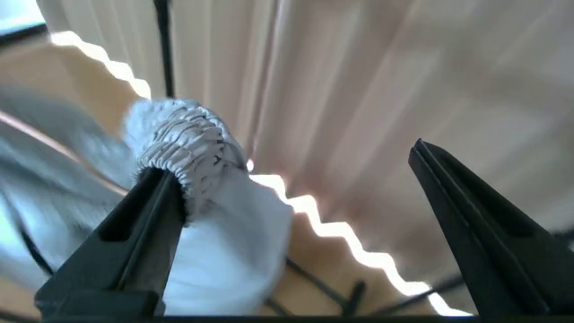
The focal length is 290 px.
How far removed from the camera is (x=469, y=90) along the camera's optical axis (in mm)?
585

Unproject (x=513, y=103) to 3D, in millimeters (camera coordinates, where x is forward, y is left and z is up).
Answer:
(563, -447, 114)

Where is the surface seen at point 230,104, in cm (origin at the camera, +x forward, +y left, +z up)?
(94.5, 17.9, 18.7)

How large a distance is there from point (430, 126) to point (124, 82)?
1.109 metres

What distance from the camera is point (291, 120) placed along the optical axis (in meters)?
0.885

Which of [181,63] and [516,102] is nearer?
[516,102]

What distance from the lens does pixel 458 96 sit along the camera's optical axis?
23.75 inches

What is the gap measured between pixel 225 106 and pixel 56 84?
0.771 m

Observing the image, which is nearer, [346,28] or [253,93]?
[346,28]

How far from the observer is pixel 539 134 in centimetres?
57.3

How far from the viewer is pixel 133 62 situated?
1.023m

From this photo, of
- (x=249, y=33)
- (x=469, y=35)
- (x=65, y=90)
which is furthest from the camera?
(x=65, y=90)

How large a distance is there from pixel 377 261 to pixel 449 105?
65.6 cm

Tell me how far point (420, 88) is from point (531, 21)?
0.207 meters

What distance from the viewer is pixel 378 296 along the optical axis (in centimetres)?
100.3

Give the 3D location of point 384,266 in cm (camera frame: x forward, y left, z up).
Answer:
(105.4, -35.9, -38.0)

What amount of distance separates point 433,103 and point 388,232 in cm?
51.0

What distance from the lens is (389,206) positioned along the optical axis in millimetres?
906

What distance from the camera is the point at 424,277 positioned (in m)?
1.030

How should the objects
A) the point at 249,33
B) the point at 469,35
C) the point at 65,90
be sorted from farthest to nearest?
1. the point at 65,90
2. the point at 249,33
3. the point at 469,35

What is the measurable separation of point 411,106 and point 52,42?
57.56 inches

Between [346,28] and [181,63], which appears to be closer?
[346,28]

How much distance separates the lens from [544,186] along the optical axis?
2.050ft
